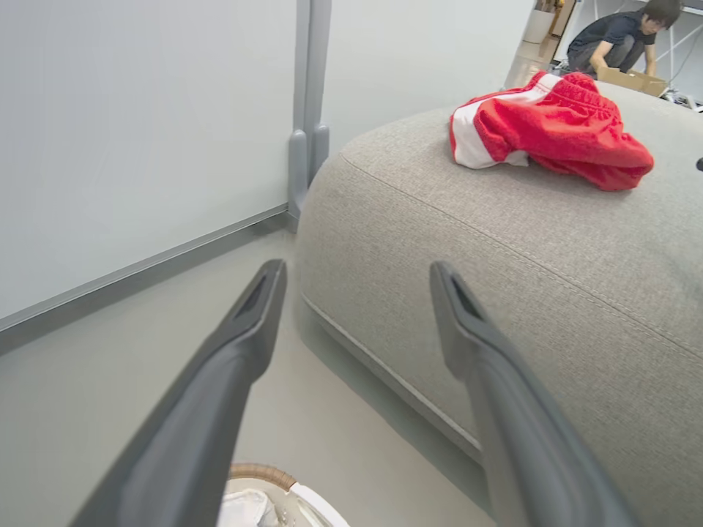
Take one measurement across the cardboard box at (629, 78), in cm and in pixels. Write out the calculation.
Physical span: about 35.7 cm
Edge pixels: (599, 70), (665, 89)
Apparent span = sqrt((665 - 599)^2 + (89 - 70)^2) = 69 px
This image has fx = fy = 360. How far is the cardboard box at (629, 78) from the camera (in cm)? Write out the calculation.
Depth = focal length * physical span / apparent span = 360 * 35.7 / 69 = 186.3 cm
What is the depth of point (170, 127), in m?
0.508
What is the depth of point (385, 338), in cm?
42.3
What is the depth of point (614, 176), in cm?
34.3
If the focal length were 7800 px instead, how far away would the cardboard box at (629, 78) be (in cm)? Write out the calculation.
Depth = focal length * physical span / apparent span = 7800 * 35.7 / 69 = 4035.7 cm
